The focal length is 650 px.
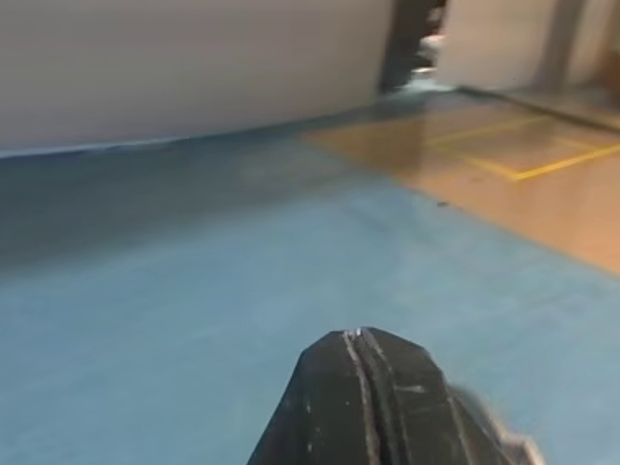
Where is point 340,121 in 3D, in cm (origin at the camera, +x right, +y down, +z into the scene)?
(3.3, -12.1, 73.1)

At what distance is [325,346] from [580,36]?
37.30 inches

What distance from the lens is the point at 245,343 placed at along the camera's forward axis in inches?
12.25

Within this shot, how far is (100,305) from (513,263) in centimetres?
25.9

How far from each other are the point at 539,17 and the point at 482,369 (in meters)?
0.728

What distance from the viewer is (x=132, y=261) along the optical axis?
38.0 cm

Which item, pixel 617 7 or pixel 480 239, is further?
pixel 617 7

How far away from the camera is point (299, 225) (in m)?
0.447

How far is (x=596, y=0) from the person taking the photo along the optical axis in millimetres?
904

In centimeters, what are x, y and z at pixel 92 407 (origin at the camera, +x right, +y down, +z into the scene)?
(-9.1, 7.3, 25.9)

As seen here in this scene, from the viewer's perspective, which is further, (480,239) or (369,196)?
(369,196)

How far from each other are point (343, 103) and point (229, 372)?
52.3 cm

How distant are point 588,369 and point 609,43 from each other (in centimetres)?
77.9

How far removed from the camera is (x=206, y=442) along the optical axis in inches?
9.67

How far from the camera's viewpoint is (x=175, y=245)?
40.5 centimetres

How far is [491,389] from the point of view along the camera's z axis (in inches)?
11.59

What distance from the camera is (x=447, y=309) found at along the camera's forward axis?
1.178 feet

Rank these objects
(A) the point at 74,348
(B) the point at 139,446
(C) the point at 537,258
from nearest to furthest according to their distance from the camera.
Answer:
(B) the point at 139,446 < (A) the point at 74,348 < (C) the point at 537,258

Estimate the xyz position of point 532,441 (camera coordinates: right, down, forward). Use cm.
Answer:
(9.3, 8.7, 26.3)

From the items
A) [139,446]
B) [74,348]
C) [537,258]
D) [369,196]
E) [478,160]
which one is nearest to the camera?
[139,446]

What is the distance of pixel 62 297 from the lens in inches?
13.23

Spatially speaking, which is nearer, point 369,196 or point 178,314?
point 178,314
